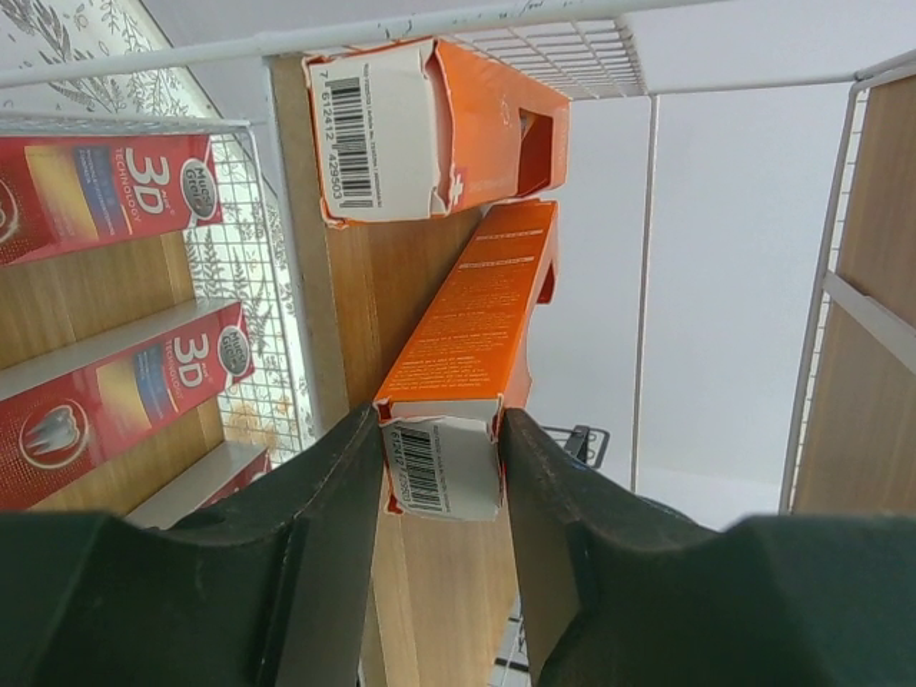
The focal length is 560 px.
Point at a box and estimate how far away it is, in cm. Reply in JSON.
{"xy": [431, 129], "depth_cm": 11.6}
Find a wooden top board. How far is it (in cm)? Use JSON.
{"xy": [444, 576], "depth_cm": 22.2}
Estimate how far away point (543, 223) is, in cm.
21.7
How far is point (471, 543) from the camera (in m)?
0.255
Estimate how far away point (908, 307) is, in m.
0.194
